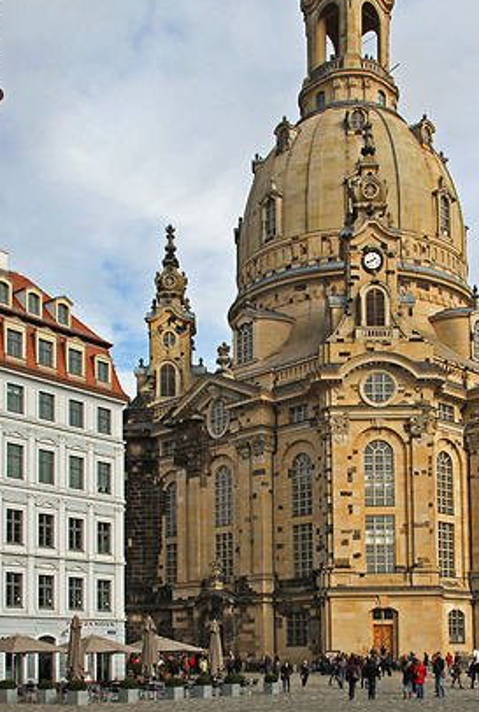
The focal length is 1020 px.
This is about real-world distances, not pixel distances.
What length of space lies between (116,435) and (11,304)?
918 centimetres

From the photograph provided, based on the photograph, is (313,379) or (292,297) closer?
(313,379)

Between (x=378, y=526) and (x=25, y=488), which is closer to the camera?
(x=25, y=488)

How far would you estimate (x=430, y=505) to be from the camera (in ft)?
204

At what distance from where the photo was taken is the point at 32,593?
158ft

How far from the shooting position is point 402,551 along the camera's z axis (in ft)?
201

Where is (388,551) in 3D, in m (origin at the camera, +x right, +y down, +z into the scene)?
(9.18, 12.02, 61.64)

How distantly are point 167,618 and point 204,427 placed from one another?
1479 centimetres

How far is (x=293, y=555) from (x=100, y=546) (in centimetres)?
1693

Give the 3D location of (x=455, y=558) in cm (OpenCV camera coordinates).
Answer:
(1401, 1312, 6476)

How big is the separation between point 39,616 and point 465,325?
40.8m

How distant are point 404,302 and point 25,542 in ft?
120

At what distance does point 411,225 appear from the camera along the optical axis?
7779 centimetres

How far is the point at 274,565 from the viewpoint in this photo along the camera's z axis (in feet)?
220

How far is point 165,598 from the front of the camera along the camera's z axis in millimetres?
76692

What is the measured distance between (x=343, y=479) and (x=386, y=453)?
3.41 meters

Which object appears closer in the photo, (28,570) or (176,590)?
(28,570)

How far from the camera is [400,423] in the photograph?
208ft

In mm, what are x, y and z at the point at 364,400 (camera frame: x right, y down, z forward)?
(7792, 2799, 63498)

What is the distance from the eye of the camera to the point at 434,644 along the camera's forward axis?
58.8 meters

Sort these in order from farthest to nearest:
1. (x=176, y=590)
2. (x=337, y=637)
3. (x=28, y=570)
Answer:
(x=176, y=590), (x=337, y=637), (x=28, y=570)

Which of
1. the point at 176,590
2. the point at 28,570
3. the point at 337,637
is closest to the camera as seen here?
the point at 28,570

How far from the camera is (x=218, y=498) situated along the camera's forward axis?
241 feet
